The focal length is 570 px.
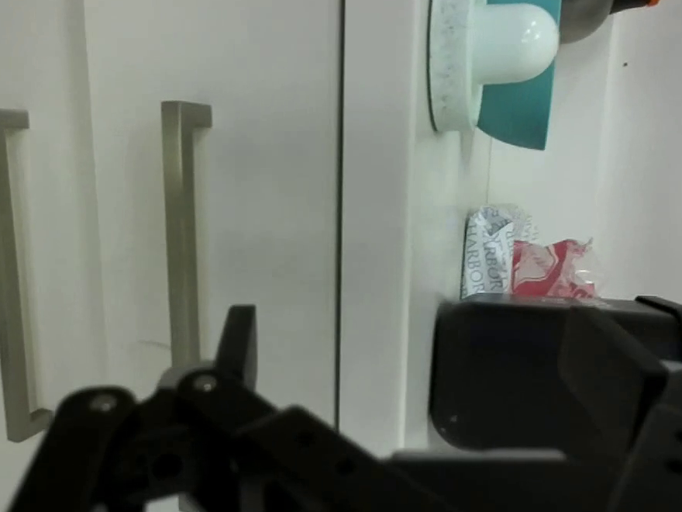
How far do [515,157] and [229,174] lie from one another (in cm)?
67.7

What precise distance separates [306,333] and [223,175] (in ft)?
0.34

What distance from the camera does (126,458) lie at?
10.0cm

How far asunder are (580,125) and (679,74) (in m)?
0.14

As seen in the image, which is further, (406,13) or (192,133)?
(192,133)

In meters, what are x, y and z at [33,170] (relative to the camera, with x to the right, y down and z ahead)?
(-0.220, -0.062, 0.394)

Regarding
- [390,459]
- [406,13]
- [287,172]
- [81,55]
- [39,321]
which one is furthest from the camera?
[39,321]

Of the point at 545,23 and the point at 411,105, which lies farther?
the point at 545,23

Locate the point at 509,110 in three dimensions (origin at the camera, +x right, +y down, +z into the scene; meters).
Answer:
(0.129, -0.112, 0.451)

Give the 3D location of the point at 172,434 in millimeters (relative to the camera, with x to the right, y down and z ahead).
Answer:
(-33, 35, 109)

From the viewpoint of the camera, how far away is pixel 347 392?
328 millimetres

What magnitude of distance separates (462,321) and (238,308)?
29.6cm

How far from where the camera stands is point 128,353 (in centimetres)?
37.2

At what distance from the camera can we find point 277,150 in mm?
319

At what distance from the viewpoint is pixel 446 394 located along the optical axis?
412mm

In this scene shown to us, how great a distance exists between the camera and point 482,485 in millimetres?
91

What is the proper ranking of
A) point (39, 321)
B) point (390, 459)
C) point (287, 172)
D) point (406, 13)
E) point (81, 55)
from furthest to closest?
point (39, 321), point (81, 55), point (287, 172), point (406, 13), point (390, 459)

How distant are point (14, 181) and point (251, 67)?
208 millimetres

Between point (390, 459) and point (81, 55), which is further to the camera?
point (81, 55)

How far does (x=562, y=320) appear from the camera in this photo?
40.0cm

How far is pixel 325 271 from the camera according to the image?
32.1 centimetres

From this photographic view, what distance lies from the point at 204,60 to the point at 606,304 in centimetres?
33.7

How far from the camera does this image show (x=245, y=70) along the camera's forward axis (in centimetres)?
31.9
